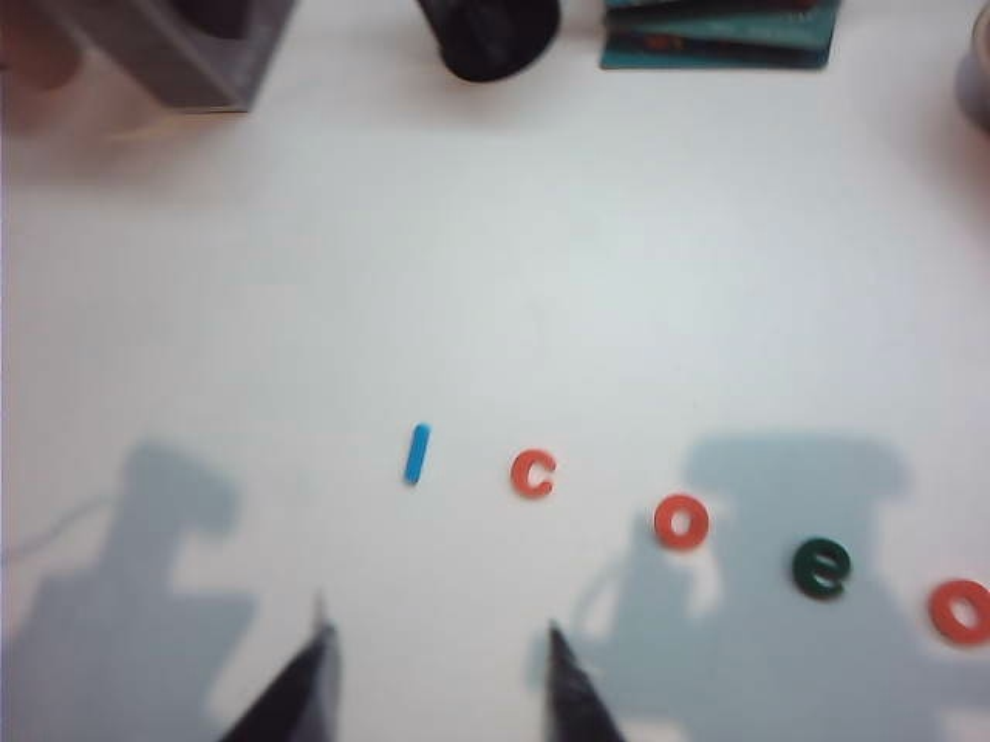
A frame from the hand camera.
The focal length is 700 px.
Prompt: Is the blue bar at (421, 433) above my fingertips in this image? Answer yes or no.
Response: yes

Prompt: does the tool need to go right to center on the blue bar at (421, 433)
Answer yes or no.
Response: no

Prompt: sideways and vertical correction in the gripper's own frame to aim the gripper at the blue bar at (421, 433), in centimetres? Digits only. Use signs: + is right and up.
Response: [-4.0, -14.4]

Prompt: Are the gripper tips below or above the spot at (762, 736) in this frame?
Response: above

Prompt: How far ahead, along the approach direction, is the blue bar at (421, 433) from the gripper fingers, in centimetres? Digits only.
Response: 23.9

